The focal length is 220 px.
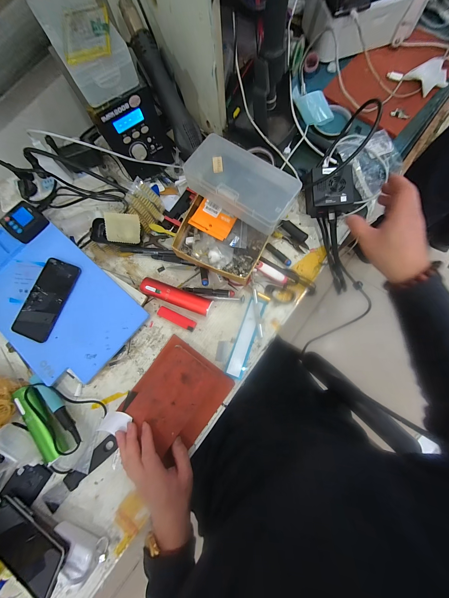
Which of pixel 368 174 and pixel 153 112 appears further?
pixel 368 174

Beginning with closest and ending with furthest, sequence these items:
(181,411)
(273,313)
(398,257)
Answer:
1. (398,257)
2. (181,411)
3. (273,313)

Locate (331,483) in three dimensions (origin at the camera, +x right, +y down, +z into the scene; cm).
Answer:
(17.0, 29.3, 34.2)

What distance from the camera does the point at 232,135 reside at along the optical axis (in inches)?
19.51

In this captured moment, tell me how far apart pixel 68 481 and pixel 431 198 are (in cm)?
120.2

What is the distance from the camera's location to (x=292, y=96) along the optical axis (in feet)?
1.475

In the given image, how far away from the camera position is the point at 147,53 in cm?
34.9

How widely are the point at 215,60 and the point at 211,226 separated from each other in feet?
0.917

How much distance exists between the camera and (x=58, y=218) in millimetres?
496

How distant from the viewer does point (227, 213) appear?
1.305 feet

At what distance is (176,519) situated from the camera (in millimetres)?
328

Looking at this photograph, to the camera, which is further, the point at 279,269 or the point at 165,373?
the point at 279,269

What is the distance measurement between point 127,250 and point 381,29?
0.743 m

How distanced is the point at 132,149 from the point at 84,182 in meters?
0.152

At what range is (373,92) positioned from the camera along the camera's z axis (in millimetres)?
477

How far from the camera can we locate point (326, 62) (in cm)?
51.1

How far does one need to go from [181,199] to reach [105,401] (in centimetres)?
43.9

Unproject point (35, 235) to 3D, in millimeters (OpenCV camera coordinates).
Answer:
(-407, -137, 464)

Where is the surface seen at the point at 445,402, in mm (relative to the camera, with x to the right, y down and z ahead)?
(282, 133, 275)

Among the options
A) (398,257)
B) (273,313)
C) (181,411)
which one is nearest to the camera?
(398,257)

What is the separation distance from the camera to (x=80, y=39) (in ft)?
0.964

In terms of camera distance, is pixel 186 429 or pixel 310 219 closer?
pixel 186 429

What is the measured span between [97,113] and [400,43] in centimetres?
69.7
